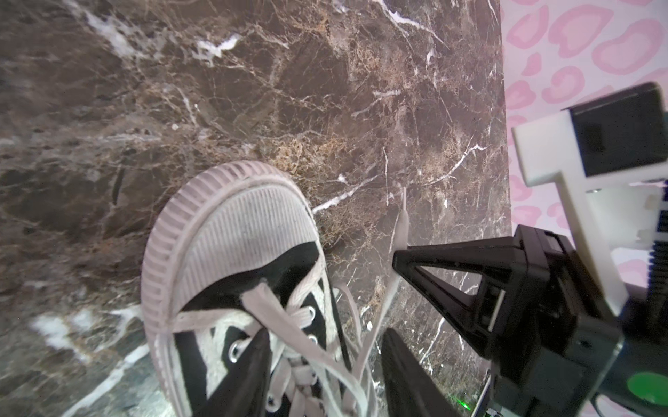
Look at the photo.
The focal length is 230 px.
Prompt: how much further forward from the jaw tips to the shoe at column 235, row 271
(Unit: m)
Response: 0.025 metres

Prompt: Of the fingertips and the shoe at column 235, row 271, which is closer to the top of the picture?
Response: The shoe at column 235, row 271

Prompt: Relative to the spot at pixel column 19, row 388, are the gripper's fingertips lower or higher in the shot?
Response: Higher

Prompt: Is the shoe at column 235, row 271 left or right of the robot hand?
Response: Left

